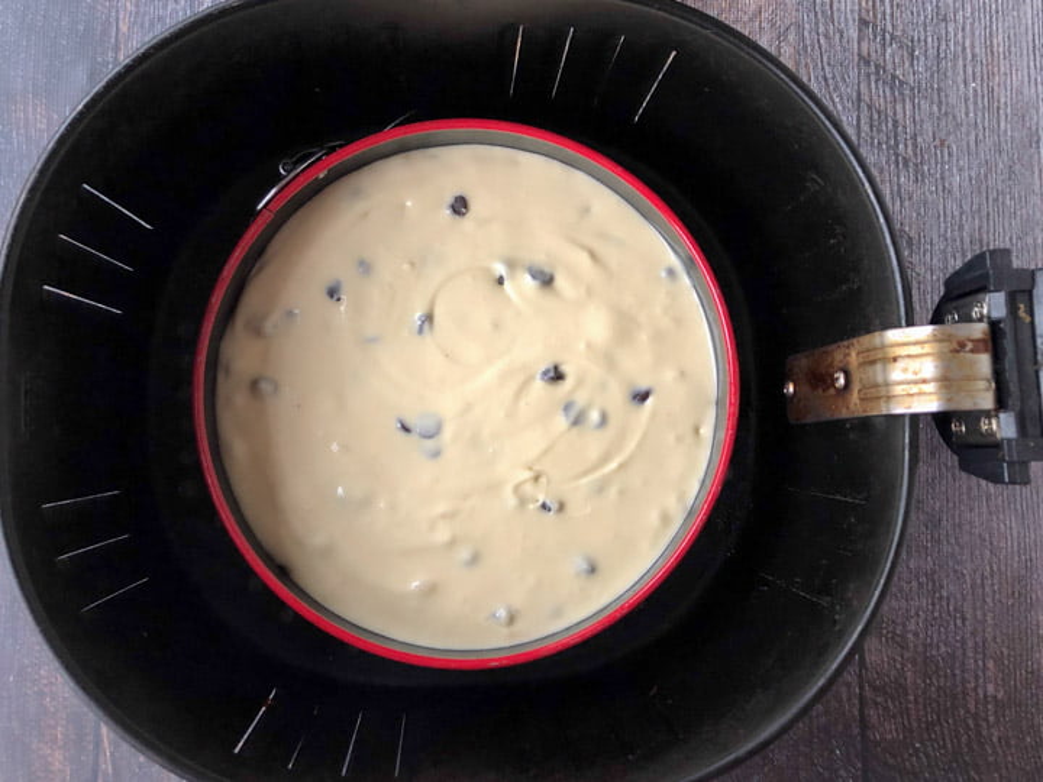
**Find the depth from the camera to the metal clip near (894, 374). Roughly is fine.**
36 cm

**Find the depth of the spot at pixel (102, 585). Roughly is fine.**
40 cm

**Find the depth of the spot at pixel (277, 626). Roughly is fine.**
43 cm

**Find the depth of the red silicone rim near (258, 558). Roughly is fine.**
39 cm

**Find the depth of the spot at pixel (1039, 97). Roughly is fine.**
45 cm

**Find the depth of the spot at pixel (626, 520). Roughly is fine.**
41 cm

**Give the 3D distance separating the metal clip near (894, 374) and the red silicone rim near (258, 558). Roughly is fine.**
21 cm

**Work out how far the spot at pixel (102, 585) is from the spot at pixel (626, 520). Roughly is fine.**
18 cm

